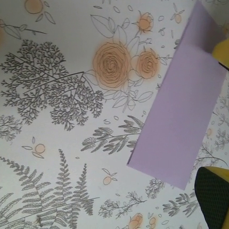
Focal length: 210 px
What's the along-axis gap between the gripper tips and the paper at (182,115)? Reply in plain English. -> Counting only the direction the gripper points, the paper at (182,115) is ahead of the jaw tips by 13.5 cm.
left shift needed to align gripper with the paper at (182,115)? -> no
